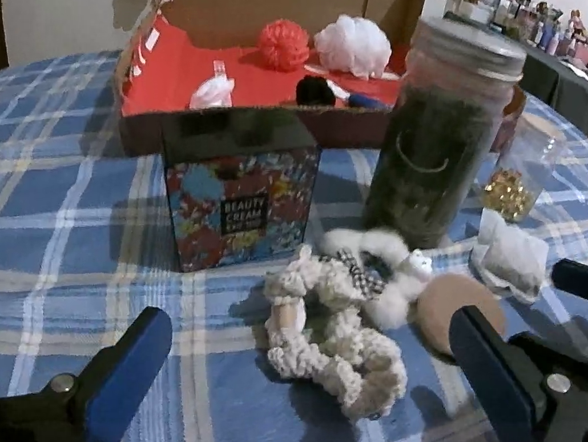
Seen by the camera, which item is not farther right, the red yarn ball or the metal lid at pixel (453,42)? the red yarn ball
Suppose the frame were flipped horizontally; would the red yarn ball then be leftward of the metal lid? no
